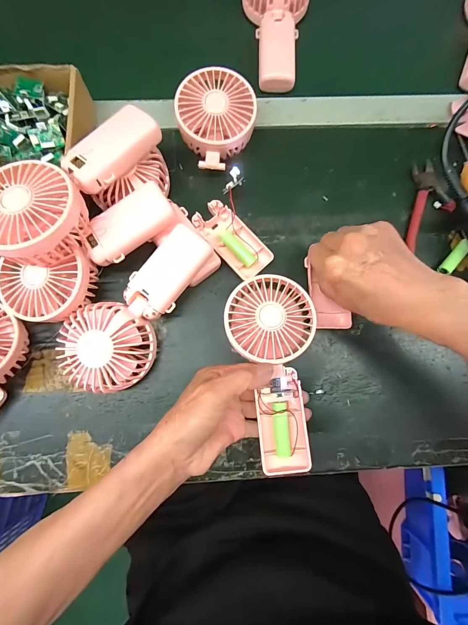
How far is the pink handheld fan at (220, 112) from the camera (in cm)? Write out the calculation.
Opposite edges: (215, 67), (215, 170)
Physical size: about 11.7 cm
Apparent size = 170 - 67 = 103 px
Focal length: about 290 px
Depth = focal length * physical size / apparent size = 290 * 11.7 / 103 = 32.9 cm
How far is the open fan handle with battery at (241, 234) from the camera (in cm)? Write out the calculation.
Opposite edges: (196, 212), (256, 275)
Physical size: about 9.9 cm
Apparent size = sqrt((256 - 196)^2 + (275 - 212)^2) = 87 px
Depth = focal length * physical size / apparent size = 290 * 9.9 / 87 = 33.0 cm
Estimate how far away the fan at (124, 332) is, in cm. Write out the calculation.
Opposite edges: (67, 378), (213, 252)
Physical size: about 19.6 cm
Apparent size = sqrt((213 - 67)^2 + (378 - 252)^2) = 193 px
Depth = focal length * physical size / apparent size = 290 * 19.6 / 193 = 29.5 cm
